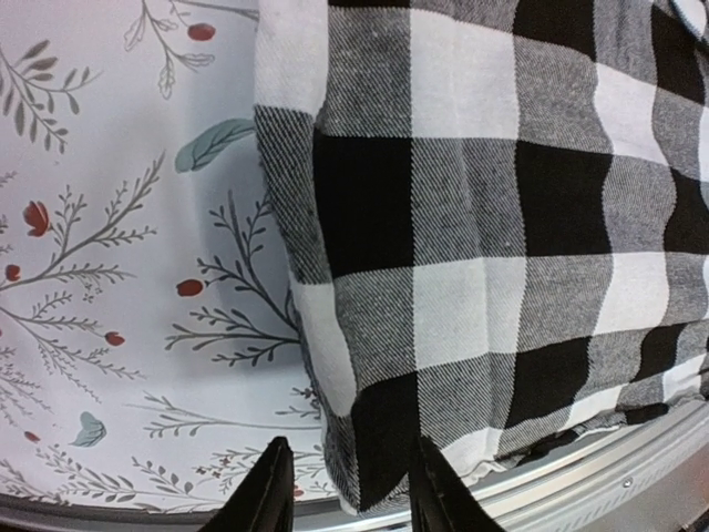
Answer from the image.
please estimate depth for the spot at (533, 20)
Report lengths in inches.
About 3.8 inches.
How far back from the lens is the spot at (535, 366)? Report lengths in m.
That's 0.133 metres.
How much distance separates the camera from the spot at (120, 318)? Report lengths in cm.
About 11.0 centimetres from the camera.
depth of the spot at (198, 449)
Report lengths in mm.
That's 132 millimetres.
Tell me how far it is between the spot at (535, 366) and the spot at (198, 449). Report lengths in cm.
I get 13.9 centimetres.
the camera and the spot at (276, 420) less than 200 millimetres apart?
yes
